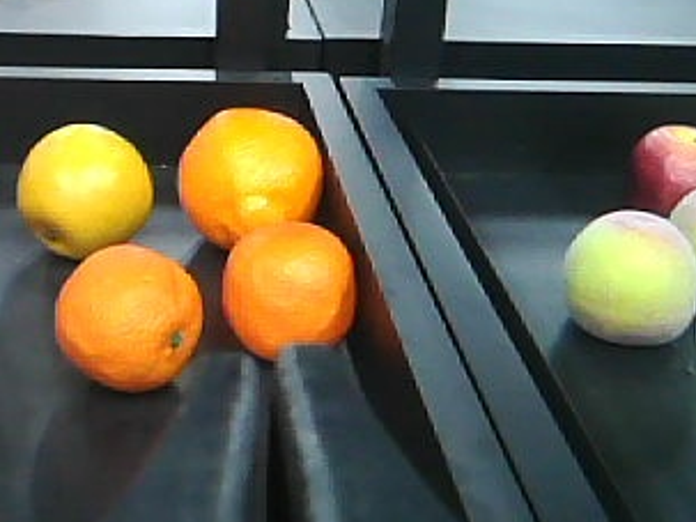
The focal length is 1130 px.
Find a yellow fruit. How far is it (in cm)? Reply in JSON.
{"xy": [86, 185], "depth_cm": 67.9}
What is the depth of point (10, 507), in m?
0.505
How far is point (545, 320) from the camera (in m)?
0.685
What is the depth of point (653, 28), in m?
1.256
